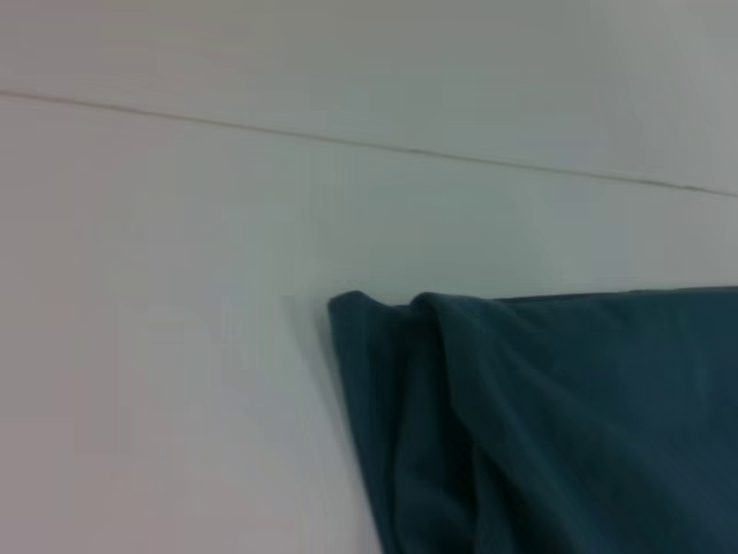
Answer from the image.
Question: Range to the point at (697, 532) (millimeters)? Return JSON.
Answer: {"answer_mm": 250}

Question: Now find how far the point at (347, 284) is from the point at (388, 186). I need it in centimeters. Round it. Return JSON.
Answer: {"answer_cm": 6}

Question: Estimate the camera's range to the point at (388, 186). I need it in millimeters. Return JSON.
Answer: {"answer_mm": 317}

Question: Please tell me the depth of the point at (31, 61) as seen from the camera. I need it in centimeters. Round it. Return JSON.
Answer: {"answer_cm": 29}

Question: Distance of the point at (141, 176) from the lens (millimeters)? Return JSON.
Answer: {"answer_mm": 274}

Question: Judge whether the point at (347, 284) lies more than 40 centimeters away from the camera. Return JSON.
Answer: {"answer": false}

